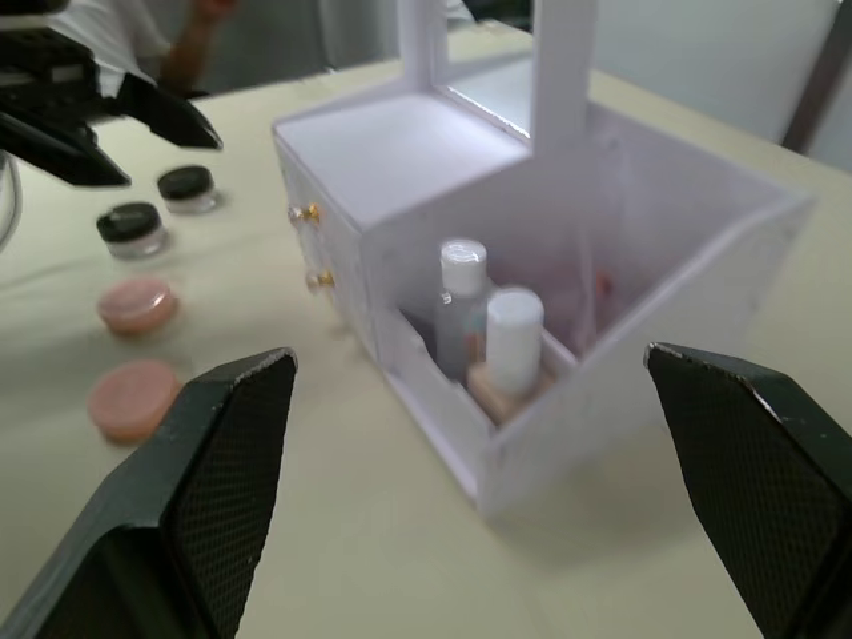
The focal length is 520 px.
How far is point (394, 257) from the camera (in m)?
0.281
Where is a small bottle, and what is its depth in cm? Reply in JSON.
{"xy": [510, 380], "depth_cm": 23.0}
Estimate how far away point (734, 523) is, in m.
0.075
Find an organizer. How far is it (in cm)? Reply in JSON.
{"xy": [394, 176], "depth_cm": 29.7}
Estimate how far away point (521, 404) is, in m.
0.233
